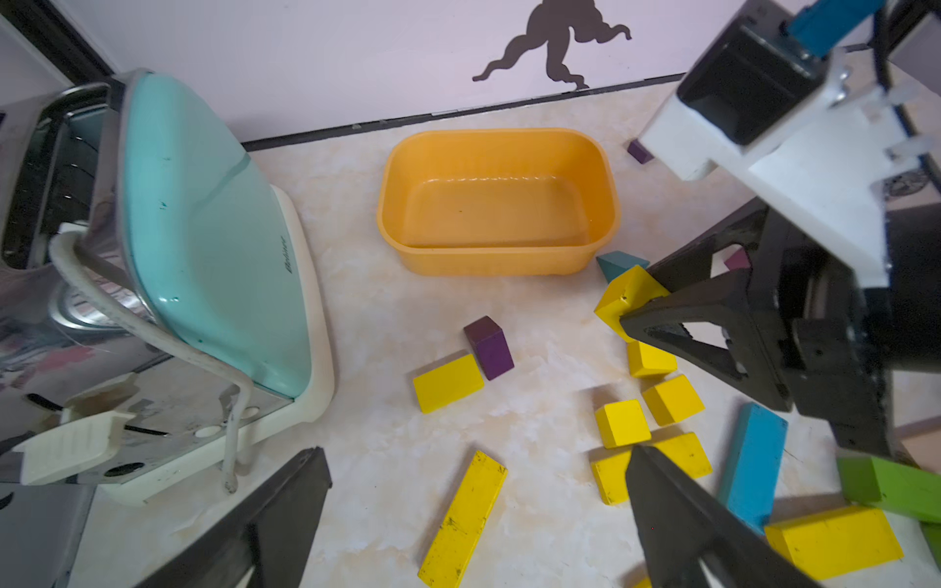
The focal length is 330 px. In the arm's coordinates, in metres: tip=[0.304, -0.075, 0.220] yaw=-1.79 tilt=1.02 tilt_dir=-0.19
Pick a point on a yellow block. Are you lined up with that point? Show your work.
Yellow block: at (472, 505)
Going straight down, the gripper lands at: (485, 485)
Error right in the image ≈ -0.011 m
Error up in the image ≈ -0.013 m
Image right, in the arm's axes = (cos(yaw), sin(yaw)) = (cos(-1.79), sin(-1.79)) = (-0.217, -0.976)
Image up, in the arm's axes = (-sin(yaw), cos(yaw)) = (0.976, -0.217)
Move = error right · image right + error up · image up = -0.011 · (-0.217, -0.976) + (-0.013) · (0.976, -0.217) = (-0.010, 0.014) m
Goal = tip + move = (0.304, -0.075) + (-0.010, 0.014) = (0.294, -0.061) m
Distance to move = √((-0.010)² + 0.014²) = 0.017 m
Lined up (within 0.02 m)? 0.017 < 0.02, so yes
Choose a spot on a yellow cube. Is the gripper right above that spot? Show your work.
Yellow cube: at (622, 423)
Going straight down, the gripper lands at: (485, 485)
Error right in the image ≈ 0.113 m
Error up in the image ≈ 0.041 m
Image right, in the arm's axes = (cos(yaw), sin(yaw)) = (cos(-1.79), sin(-1.79)) = (-0.217, -0.976)
Image up, in the arm's axes = (-sin(yaw), cos(yaw)) = (0.976, -0.217)
Move = error right · image right + error up · image up = 0.113 · (-0.217, -0.976) + 0.041 · (0.976, -0.217) = (0.015, -0.119) m
Goal = tip + move = (0.304, -0.075) + (0.015, -0.119) = (0.319, -0.194) m
Distance to move = √(0.015² + (-0.119)²) = 0.120 m
Lined up (within 0.02 m)? 0.120 ≥ 0.02, so no
